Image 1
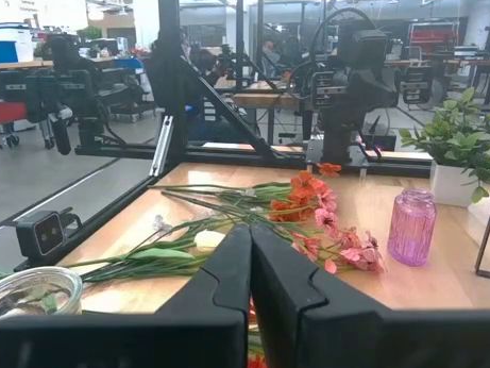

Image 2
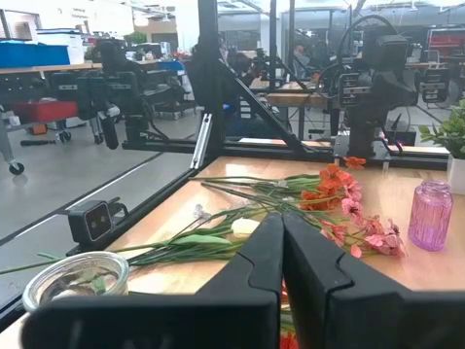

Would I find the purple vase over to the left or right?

right

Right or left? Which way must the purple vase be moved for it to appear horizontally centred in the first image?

left

